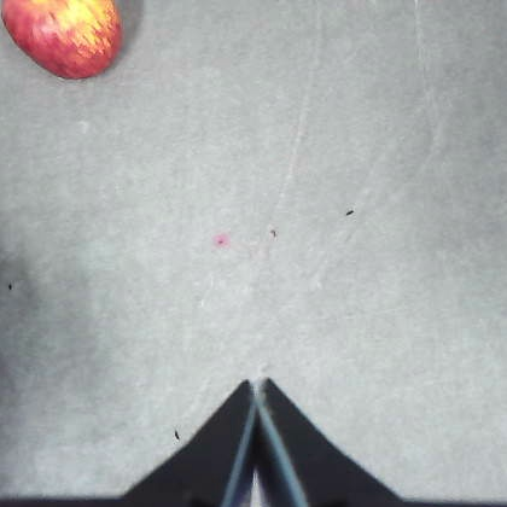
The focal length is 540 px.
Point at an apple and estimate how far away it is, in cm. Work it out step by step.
Pixel: (63, 34)
Endpoints: (12, 39), (122, 39)
Size in the image = 122 - 12 = 110 px
True size: about 7.3 cm
Distance from the camera = focal length * true size / size in the image = 540 * 7.3 / 110 = 35.8 cm
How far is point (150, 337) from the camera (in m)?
0.370
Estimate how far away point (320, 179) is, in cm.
36.8
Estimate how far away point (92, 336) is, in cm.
37.6
